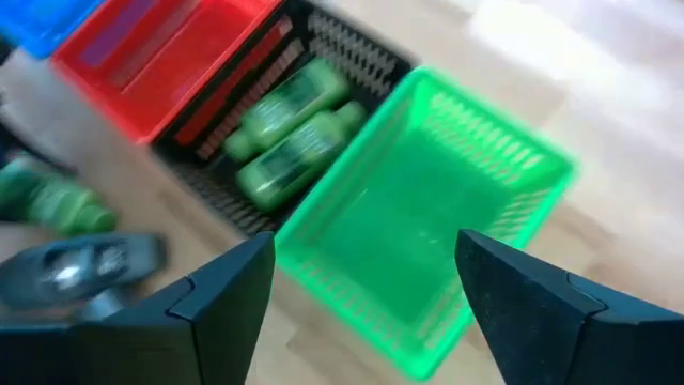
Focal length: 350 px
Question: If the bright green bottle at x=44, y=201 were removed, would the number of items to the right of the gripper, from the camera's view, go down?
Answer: no

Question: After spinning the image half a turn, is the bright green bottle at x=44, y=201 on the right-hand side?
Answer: yes

